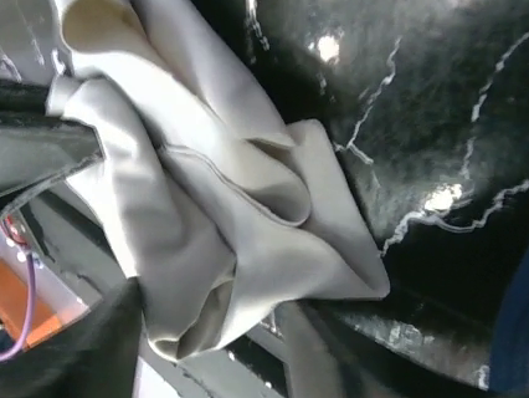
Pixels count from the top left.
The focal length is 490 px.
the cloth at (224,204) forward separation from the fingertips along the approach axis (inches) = 0.4
